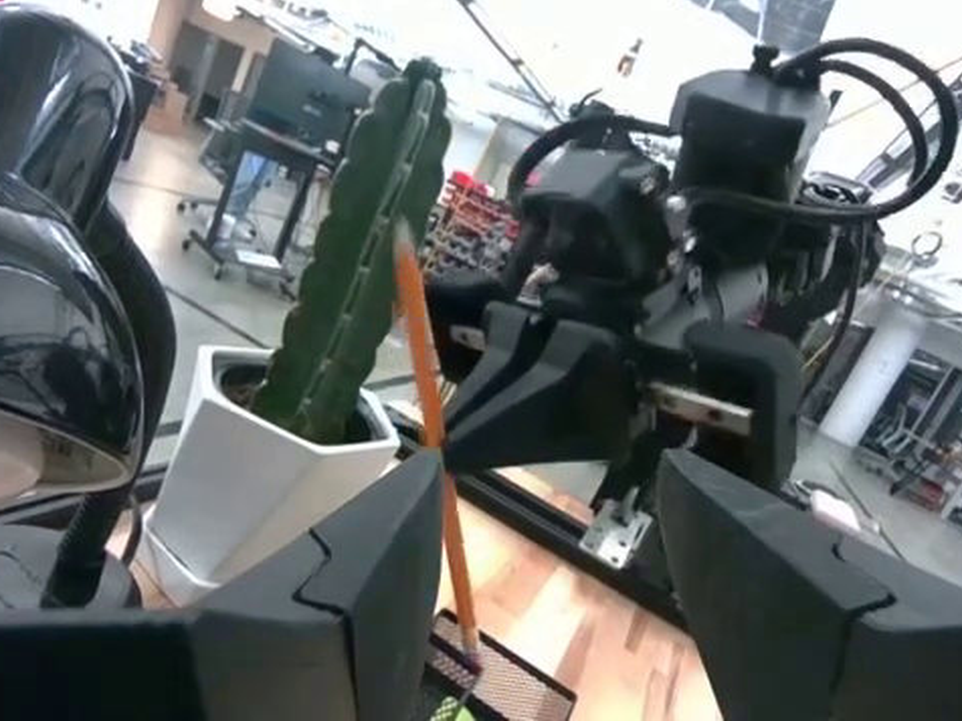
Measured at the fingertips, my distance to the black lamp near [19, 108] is 0.198 metres.
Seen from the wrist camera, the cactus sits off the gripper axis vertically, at 0.025 metres up.
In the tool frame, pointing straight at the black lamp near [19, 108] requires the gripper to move up.
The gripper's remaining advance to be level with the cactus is 0.299 metres.
